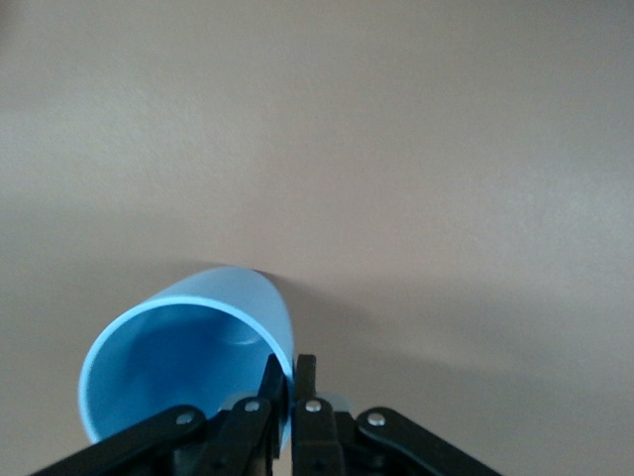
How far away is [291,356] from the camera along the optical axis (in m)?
0.15

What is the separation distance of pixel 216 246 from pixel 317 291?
0.227ft

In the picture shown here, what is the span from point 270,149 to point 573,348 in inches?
9.02

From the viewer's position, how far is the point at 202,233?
0.24 meters

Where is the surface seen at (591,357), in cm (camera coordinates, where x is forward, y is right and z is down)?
(24.3, 17.5, 7.6)

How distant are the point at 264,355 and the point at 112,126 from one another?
0.549 feet

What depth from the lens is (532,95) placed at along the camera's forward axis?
229 millimetres

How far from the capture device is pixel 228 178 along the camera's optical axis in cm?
23.6

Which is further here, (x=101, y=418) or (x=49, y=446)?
(x=49, y=446)

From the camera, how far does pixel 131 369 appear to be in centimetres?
16.3

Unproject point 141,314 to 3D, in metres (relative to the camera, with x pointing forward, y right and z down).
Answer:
(0.165, -0.077, 0.033)

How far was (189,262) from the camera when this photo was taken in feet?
0.79

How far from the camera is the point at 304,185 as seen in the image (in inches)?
9.28

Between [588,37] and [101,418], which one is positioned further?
[588,37]

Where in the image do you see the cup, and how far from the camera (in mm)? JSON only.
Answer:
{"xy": [187, 368], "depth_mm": 197}

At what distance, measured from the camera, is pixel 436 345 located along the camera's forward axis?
0.24m

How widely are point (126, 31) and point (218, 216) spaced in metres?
0.12

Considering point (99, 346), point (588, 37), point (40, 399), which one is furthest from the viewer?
point (40, 399)
